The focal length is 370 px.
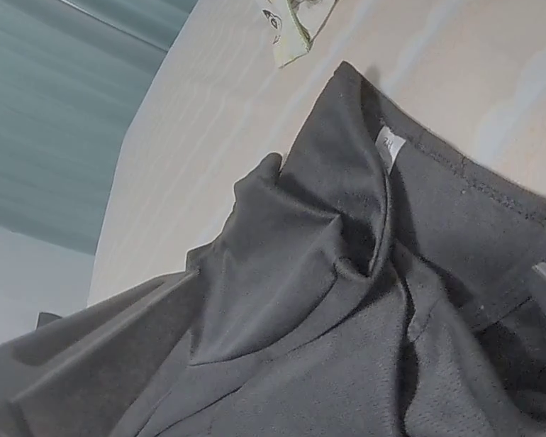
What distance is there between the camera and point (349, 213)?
17.1cm

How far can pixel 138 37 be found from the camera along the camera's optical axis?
5.042 feet

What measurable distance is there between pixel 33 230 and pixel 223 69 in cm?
243.2

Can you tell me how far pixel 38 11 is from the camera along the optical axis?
1382 mm

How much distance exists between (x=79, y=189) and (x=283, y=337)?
2316mm

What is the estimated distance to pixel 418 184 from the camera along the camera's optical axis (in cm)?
15.6

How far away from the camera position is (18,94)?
5.489 ft

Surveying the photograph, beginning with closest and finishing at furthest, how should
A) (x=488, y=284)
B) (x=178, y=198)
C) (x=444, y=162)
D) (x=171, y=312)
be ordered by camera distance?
(x=171, y=312) → (x=488, y=284) → (x=444, y=162) → (x=178, y=198)

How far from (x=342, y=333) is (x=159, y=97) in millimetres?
991

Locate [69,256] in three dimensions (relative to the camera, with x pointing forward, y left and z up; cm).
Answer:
(248.9, 137.3, -31.6)

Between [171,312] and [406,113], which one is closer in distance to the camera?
[171,312]

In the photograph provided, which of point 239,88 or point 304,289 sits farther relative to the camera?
point 239,88

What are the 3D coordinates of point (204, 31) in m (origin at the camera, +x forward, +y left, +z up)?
(0.742, 0.165, 0.394)

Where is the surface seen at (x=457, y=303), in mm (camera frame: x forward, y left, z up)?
(124, -63, -34)

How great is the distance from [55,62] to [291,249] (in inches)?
74.26

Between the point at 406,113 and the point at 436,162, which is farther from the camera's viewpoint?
the point at 406,113

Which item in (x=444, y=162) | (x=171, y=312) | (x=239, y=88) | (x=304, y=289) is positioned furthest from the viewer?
(x=239, y=88)

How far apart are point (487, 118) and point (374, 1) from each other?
0.467 ft

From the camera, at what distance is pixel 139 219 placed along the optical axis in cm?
68.3

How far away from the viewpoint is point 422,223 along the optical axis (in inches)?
5.95

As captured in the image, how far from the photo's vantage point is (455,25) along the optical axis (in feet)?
0.49

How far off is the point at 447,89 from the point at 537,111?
50mm

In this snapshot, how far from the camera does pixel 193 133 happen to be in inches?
20.59
